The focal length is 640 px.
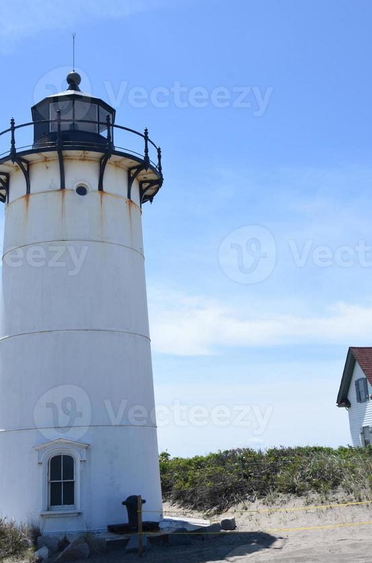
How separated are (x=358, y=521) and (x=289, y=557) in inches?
178

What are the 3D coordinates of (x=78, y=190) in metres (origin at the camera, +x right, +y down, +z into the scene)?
(-2.87, -2.41, 16.91)

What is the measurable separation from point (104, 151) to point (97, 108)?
1.75m

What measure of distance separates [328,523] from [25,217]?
1115 cm

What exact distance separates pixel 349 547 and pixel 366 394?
17.3 meters

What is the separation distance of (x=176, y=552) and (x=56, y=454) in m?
3.67

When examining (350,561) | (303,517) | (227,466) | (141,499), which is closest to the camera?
(350,561)

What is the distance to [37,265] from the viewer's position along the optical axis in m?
16.5

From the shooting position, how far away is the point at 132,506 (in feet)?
48.7

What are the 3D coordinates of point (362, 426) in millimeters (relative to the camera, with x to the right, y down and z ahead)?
(8134, 6672, 29687)

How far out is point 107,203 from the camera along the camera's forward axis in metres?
17.2

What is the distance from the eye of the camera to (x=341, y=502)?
57.9 feet

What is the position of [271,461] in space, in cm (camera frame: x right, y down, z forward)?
(286, 603, 2167)

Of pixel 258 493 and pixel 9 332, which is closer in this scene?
pixel 9 332

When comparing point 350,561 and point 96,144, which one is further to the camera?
point 96,144

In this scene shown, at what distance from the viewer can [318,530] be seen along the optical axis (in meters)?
15.5

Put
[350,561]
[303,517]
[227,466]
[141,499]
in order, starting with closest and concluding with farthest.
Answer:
[350,561], [141,499], [303,517], [227,466]

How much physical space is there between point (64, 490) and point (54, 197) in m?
7.33

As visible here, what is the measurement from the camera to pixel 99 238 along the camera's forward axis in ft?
55.4

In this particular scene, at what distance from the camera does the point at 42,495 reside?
15.0m

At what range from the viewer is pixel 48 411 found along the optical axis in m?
15.5

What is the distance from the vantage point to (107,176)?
17.4m

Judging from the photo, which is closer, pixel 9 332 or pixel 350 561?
pixel 350 561
